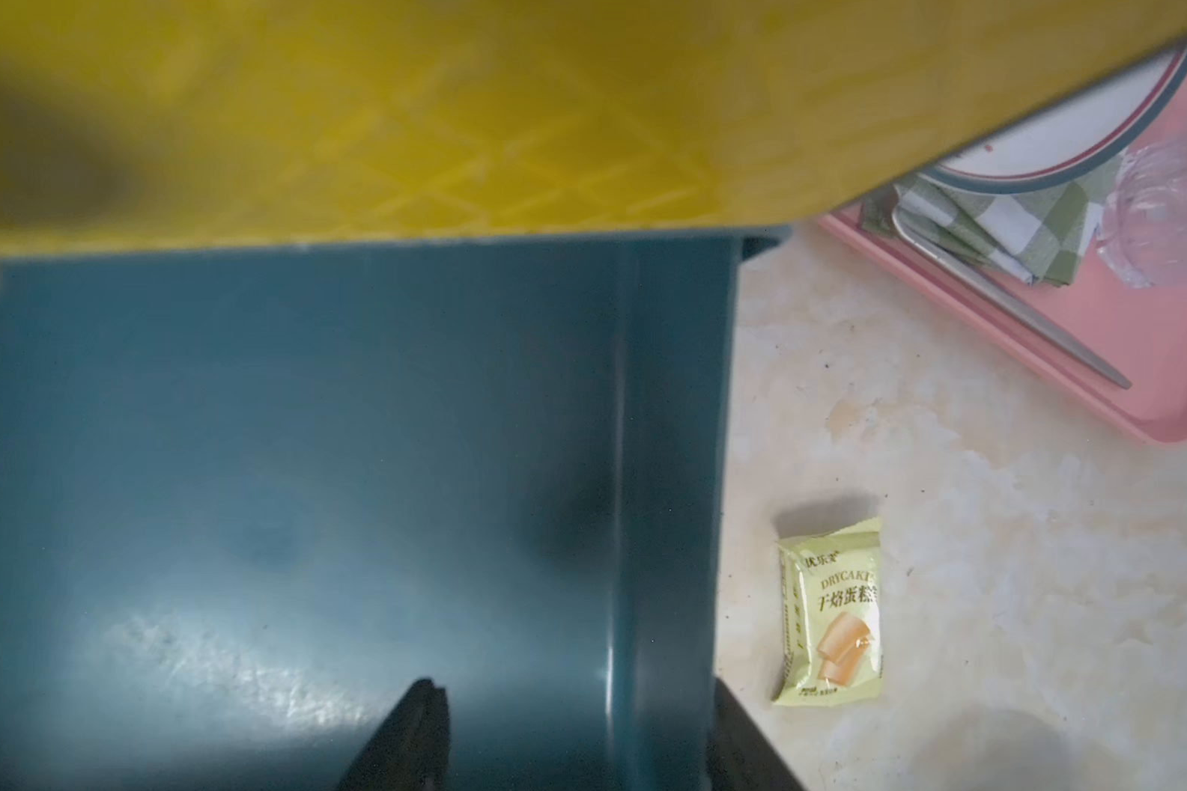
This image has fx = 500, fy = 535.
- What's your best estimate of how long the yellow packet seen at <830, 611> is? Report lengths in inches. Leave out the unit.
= 3.0
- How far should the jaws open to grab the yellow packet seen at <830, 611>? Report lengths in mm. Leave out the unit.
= 43
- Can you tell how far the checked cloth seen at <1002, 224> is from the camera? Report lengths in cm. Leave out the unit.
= 21.9
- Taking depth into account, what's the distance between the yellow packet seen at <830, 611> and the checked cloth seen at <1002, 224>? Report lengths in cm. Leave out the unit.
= 17.6
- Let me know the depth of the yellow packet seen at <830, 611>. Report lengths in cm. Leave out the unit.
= 22.7
